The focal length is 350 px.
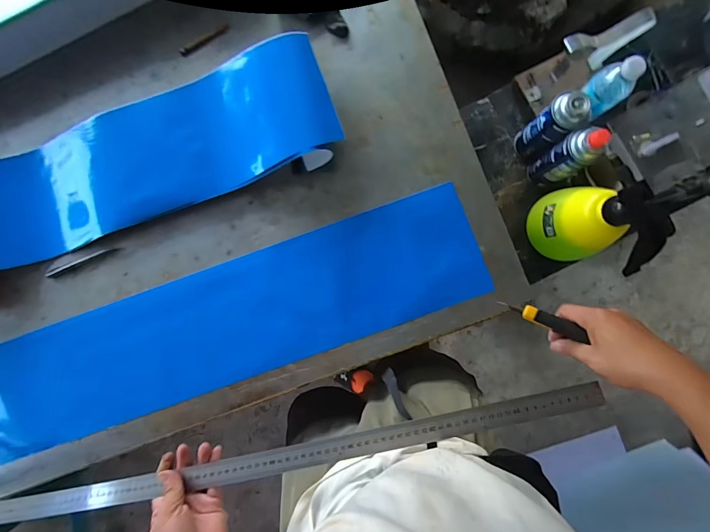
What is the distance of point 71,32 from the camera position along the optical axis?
70.1cm

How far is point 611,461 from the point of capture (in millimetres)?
1217

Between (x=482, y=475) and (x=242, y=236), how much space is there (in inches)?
19.11

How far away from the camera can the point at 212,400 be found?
60.0 centimetres

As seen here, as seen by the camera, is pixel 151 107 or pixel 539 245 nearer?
pixel 151 107

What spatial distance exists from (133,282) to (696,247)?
5.826 ft

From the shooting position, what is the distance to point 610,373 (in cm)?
37.5

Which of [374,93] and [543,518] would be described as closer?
[543,518]

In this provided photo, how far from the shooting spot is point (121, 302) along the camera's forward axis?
621mm

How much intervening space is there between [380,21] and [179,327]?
65.0 cm

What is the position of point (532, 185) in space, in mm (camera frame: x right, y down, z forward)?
(386, -176, 765)

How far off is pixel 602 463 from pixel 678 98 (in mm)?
1159

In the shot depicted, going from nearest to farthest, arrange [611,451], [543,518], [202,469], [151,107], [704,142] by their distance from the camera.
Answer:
[543,518]
[202,469]
[151,107]
[704,142]
[611,451]

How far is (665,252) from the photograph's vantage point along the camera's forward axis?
4.194 feet

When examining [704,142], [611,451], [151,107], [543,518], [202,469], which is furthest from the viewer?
[611,451]

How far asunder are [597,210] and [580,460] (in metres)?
1.103

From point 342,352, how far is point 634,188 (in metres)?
0.504

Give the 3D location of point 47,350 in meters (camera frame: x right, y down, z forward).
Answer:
(-0.570, 0.156, 0.653)

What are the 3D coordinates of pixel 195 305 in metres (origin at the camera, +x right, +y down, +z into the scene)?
(-0.286, 0.070, 0.632)

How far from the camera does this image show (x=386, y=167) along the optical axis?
23.78 inches

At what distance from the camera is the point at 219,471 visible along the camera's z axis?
0.443m

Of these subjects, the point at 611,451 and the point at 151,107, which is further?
the point at 611,451

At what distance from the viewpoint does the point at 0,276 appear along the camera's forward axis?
61.1 centimetres
